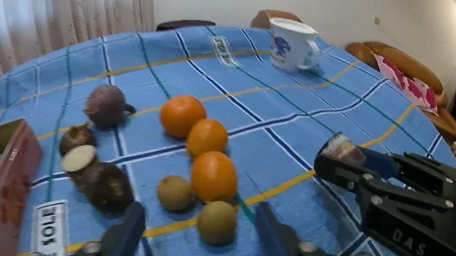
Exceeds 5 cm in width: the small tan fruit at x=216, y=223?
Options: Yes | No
No
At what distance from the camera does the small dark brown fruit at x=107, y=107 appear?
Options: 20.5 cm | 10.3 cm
20.5 cm
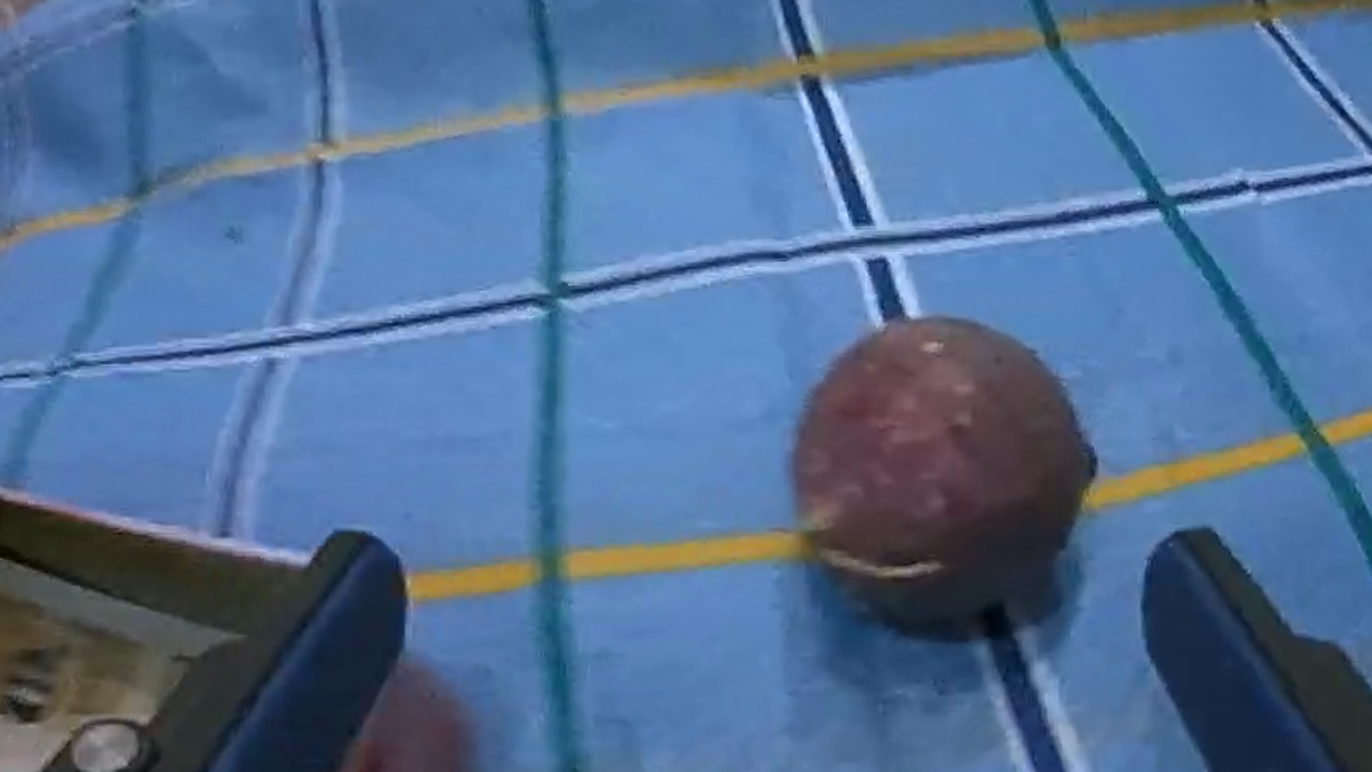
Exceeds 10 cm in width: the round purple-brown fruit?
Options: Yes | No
No
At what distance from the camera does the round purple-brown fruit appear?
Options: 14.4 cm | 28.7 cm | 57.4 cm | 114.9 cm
14.4 cm
